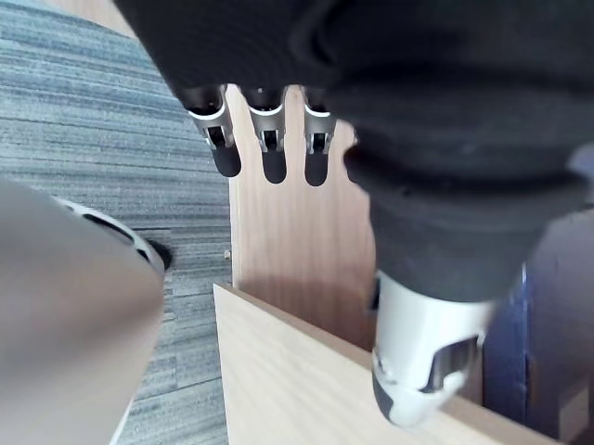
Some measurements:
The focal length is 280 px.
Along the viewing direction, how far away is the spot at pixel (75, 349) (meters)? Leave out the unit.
0.145
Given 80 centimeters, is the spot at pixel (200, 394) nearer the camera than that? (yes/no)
Yes.
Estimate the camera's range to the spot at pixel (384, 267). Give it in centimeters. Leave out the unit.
6.7
